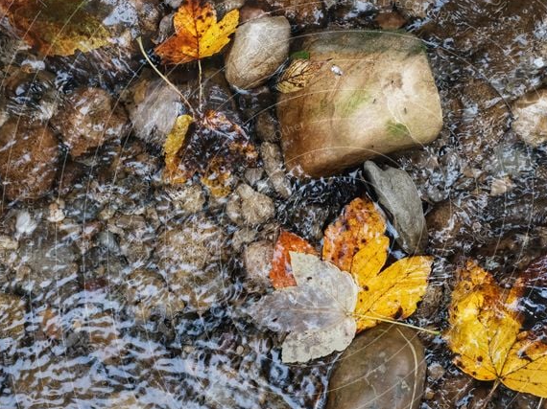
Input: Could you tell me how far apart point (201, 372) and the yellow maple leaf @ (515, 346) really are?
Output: 31.7 centimeters.
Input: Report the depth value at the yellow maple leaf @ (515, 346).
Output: 69.1 centimeters.
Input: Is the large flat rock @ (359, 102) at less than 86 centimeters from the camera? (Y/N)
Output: Y.
